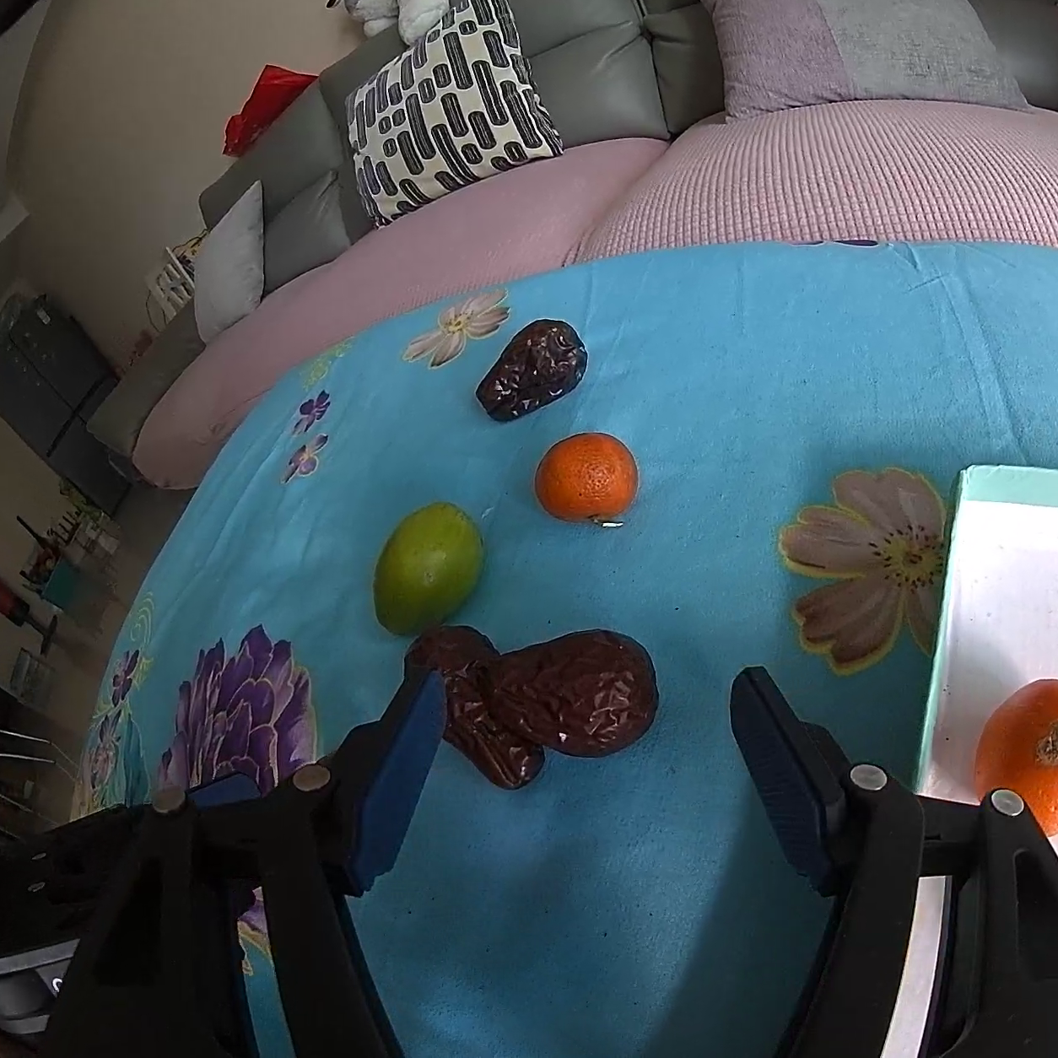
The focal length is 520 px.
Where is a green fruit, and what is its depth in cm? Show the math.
Position in the image: (429, 564)
Opposite edges: (387, 541), (464, 599)
Span in pixels = √((464 − 387)² + (599 − 541)²) = 96 px
Actual span ≈ 3.6 cm
Distance from the camera = focal length × actual span / span in pixels = 520 × 3.6 / 96 = 19.5 cm
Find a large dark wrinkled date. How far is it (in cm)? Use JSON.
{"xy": [542, 363], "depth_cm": 22.0}
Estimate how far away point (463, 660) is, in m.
0.14
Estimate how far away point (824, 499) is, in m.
0.16
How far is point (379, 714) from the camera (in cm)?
17.6
